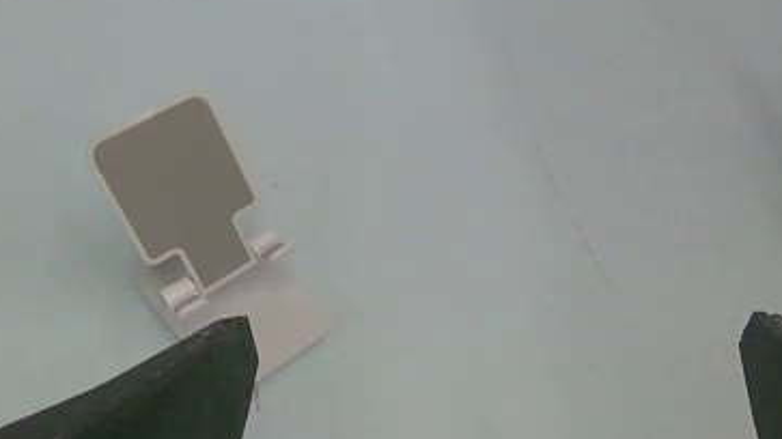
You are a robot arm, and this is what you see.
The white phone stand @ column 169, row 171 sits 30.6 centimetres from the gripper's fingertips.
